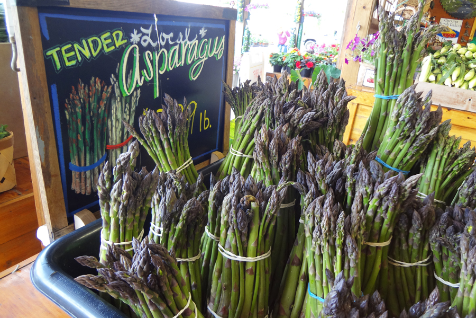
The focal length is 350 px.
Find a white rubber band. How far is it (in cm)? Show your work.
Pixel: (242, 257)
Opposite edges: (219, 252), (268, 257)
Size in the image = sqrt((268 - 219)^2 + (257 - 252)^2) = 49 px
Real size ≈ 7.5 cm
Depth = focal length * real size / size in the image = 350 * 7.5 / 49 = 53.6 cm
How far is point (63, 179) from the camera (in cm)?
68.9
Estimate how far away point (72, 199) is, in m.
0.717
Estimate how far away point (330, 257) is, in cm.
52.9
